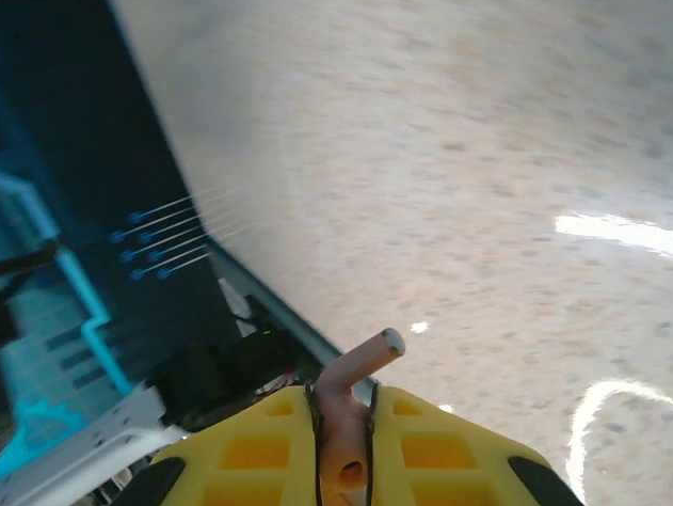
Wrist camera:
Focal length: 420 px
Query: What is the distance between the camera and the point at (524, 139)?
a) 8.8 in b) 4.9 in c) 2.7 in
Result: b) 4.9 in
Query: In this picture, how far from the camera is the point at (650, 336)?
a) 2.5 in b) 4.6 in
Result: b) 4.6 in
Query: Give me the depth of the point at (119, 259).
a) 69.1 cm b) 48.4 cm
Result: a) 69.1 cm
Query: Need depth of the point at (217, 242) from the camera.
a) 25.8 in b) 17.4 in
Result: a) 25.8 in
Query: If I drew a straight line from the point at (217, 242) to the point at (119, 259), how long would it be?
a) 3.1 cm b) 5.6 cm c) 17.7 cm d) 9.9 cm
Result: c) 17.7 cm
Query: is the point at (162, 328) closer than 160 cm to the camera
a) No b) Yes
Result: b) Yes
